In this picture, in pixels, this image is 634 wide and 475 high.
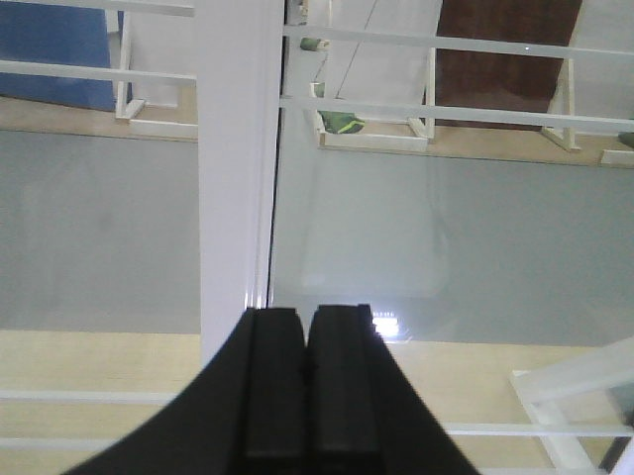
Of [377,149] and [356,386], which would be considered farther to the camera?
[377,149]

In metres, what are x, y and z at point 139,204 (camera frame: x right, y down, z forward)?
(-0.189, -0.012, 0.558)

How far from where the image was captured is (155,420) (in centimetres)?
9.5

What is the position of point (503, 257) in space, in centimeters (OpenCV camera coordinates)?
(24.3, 5.3, 60.4)

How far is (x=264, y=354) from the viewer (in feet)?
0.304

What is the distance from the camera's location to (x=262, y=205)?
0.524 meters

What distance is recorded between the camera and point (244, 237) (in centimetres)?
54.6

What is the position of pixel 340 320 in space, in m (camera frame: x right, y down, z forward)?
(0.007, 0.022, 0.101)

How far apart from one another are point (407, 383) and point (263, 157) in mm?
422

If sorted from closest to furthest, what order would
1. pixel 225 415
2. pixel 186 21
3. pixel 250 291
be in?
pixel 225 415 < pixel 186 21 < pixel 250 291

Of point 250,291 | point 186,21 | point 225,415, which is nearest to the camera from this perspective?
point 225,415

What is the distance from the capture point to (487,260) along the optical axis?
0.607m

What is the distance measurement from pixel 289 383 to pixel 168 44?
17.86 inches

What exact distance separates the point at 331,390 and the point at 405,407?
0.012 m

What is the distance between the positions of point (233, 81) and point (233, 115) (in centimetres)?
3.2

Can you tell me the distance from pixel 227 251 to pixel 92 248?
0.568ft

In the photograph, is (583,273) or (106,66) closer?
(106,66)

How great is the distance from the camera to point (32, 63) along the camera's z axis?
0.484 meters

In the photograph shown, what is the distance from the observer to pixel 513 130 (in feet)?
1.682

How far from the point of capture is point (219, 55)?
45.1 centimetres

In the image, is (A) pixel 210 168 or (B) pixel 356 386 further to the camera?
(A) pixel 210 168

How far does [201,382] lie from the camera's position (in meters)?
0.085

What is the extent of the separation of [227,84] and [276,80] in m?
0.047
